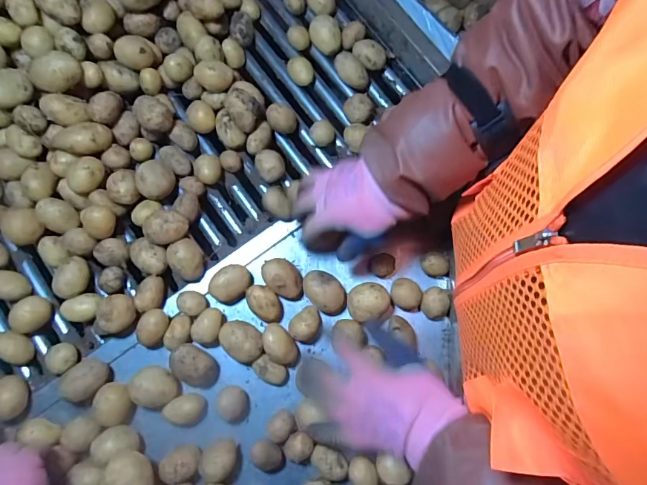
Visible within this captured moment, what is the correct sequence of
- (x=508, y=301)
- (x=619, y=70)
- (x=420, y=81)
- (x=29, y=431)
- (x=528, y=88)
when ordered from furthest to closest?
(x=420, y=81), (x=29, y=431), (x=528, y=88), (x=508, y=301), (x=619, y=70)

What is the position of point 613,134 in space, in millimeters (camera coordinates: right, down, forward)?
(133, -50, 190)

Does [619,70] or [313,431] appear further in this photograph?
[313,431]

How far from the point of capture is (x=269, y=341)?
0.488 metres

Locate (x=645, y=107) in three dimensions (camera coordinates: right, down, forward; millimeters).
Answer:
(138, -58, 177)

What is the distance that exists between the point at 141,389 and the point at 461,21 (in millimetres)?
789

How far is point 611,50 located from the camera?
207 millimetres

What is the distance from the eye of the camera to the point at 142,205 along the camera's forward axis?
1.736 feet

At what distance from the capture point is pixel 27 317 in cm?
49.4

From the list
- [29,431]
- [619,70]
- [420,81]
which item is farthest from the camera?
[420,81]

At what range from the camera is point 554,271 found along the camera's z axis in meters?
0.222

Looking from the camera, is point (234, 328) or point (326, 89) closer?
point (234, 328)

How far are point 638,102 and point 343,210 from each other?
0.277 metres

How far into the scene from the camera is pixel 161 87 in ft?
1.884

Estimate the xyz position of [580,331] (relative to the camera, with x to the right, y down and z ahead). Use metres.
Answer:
(0.127, 0.044, 0.205)

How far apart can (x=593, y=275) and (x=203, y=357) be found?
414 millimetres

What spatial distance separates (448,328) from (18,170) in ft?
1.922

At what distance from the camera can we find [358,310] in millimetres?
503

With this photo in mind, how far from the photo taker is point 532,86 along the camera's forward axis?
1.112 feet

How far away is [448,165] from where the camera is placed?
1.236 feet

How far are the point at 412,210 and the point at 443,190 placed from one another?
34 mm

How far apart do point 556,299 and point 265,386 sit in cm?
38.6

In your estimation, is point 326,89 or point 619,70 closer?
point 619,70
